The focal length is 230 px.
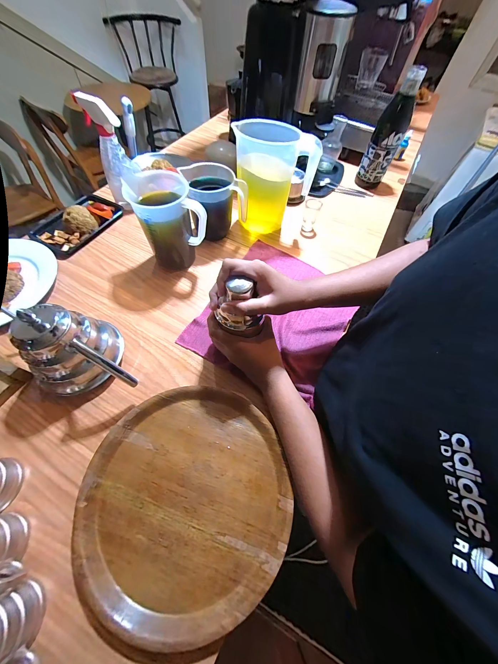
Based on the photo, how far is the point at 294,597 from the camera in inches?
40.79

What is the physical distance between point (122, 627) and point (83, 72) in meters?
2.868

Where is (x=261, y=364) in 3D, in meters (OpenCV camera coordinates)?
(0.020, 0.053, 0.382)

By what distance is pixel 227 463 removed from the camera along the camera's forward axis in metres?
0.359

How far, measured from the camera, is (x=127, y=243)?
593 mm

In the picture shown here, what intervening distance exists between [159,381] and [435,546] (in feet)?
1.301

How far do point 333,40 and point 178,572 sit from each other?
1021 millimetres

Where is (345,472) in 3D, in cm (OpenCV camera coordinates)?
(10.2, 15.0, 24.9)

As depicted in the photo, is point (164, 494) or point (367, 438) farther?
point (164, 494)

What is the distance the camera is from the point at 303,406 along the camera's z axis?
36.7cm

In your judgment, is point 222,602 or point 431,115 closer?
point 222,602

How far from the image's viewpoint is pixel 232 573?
11.86 inches

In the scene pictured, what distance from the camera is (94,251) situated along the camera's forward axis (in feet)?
1.879

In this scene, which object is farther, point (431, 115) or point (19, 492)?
point (431, 115)

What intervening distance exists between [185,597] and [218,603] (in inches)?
1.59

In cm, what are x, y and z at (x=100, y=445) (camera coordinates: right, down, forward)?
(-22.4, 17.2, 35.3)

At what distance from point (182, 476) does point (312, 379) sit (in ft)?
0.869

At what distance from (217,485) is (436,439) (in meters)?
0.297

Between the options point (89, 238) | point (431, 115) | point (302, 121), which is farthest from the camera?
point (431, 115)

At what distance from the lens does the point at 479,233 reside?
19.3 centimetres

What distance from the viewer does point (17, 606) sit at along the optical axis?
25.7cm

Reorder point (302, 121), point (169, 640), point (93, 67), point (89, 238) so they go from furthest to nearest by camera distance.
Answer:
point (93, 67), point (302, 121), point (89, 238), point (169, 640)

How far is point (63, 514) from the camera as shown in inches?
12.82
